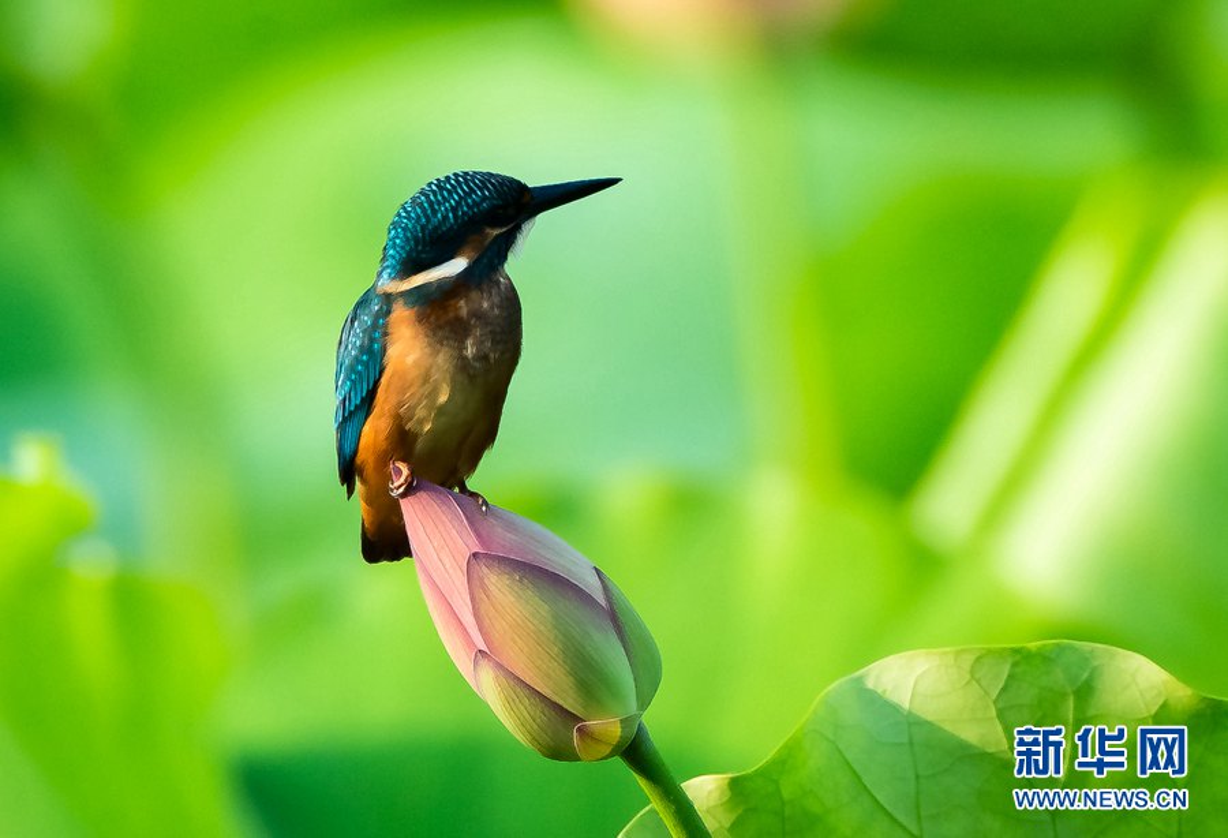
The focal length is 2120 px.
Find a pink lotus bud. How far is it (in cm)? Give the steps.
Position in the image: (532, 625)
Opposite edges: (412, 492), (631, 737)
Apparent span = sqrt((631 - 412)^2 + (737 - 492)^2) = 329 px
True span: about 9.7 cm
Depth = focal length * true span / apparent span = 2120 * 9.7 / 329 = 62.5 cm
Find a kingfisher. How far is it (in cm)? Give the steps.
Position in the image: (434, 344)
Opposite edges: (363, 557), (494, 175)
Apparent span = sqrt((494 - 363)^2 + (557 - 175)^2) = 404 px
True span: about 13.1 cm
Depth = focal length * true span / apparent span = 2120 * 13.1 / 404 = 68.7 cm
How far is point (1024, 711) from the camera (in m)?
0.749
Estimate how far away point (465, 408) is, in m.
0.680
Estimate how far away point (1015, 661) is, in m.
0.749
